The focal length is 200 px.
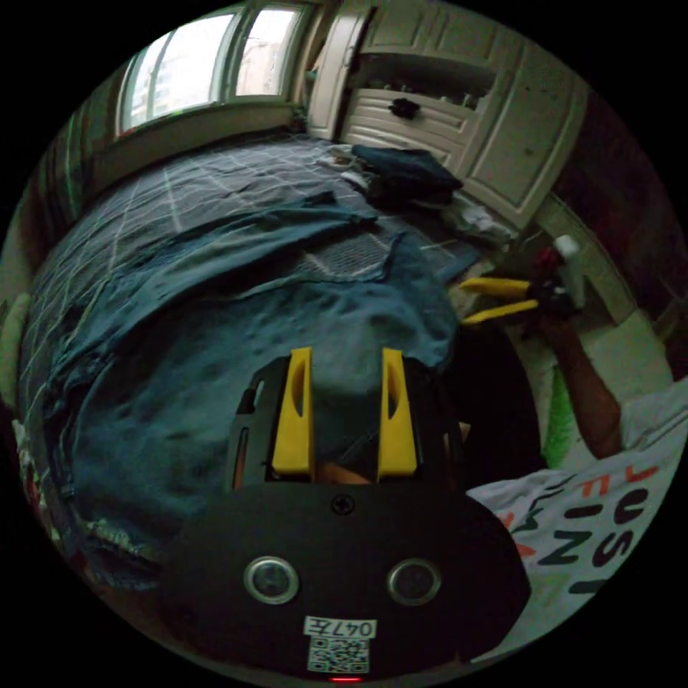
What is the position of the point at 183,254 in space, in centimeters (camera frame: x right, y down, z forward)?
(-38.3, -22.2, 34.8)

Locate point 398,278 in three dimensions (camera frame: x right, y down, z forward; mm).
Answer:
(113, -159, 424)

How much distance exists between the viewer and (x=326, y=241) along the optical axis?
1.569 feet

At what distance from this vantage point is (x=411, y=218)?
696mm

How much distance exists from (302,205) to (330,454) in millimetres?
681

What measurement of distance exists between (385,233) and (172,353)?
63.8cm

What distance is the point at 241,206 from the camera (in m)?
0.524

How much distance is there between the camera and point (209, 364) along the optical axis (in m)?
0.253

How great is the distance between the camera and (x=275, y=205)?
21.98 inches

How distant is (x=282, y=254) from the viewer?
40.0 cm

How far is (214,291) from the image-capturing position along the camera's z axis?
11.94 inches

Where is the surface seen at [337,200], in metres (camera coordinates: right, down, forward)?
(-0.035, -0.577, 0.657)

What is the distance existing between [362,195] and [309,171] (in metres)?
0.390

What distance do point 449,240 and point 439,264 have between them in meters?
0.246

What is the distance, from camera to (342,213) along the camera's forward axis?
523mm

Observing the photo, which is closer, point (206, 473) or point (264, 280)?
point (206, 473)

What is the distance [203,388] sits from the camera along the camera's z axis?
0.237 meters

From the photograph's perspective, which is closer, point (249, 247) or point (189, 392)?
point (189, 392)

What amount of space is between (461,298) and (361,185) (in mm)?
626

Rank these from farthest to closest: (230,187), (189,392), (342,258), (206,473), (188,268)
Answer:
(230,187), (342,258), (188,268), (189,392), (206,473)

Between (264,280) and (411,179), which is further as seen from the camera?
(411,179)

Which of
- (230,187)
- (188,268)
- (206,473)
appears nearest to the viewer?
(206,473)

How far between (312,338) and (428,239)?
1.974 ft
